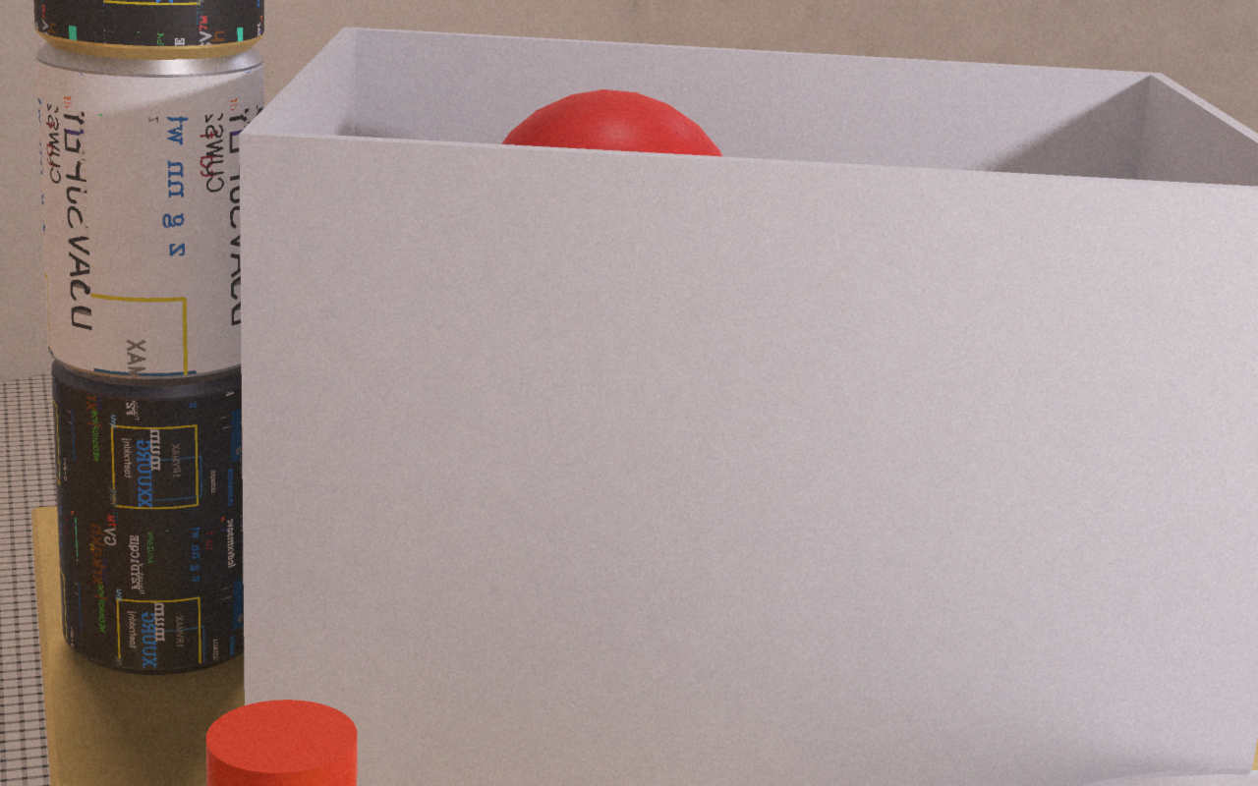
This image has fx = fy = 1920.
Question: Which sits further from the lens, the surface at (1078, 33) or the surface at (162, 541)?
Answer: surface at (1078, 33)

Question: From the camera's point of view, which is nearer: the surface at (394, 24) or the can located at (143, 212)?
Answer: can located at (143, 212)

Question: Depth reading at the surface at (777, 475) in inches?
Answer: 21.3

Question: Which is more close to camera, the surface at (159, 488) or the surface at (25, 378)?
Answer: surface at (159, 488)

